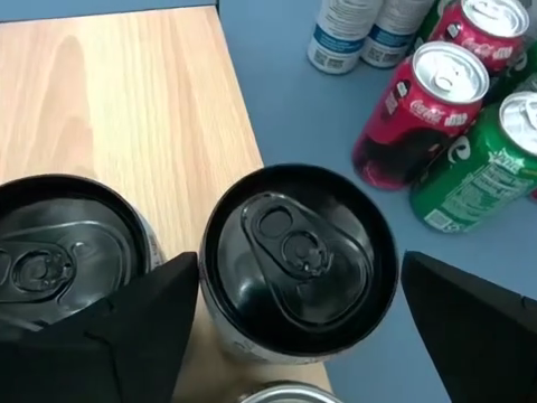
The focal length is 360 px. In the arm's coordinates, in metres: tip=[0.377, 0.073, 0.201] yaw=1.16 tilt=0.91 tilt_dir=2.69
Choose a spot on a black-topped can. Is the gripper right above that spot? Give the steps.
Black-topped can: at (297, 260)
Spot straight below the gripper: (300, 268)
Gap right in the image ~ -0.003 m
Gap up in the image ~ -0.003 m
Image right, in the arm's axes = (cos(yaw), sin(yaw)) = (cos(1.16), sin(1.16)) = (0.399, 0.917)
Image up, in the arm's axes = (-sin(yaw), cos(yaw)) = (-0.917, 0.399)
Move = gap right * image right + gap up * image up = -0.003 * (0.399, 0.917) + (-0.003) * (-0.917, 0.399) = (0.002, -0.004) m
Goal = tip + move = (0.377, 0.073) + (0.002, -0.004) = (0.379, 0.069) m
Distance to move = sqrt(0.002**2 + (-0.004)**2) = 0.004 m
Lined up (within 0.02 m)? 0.004 < 0.02, so yes
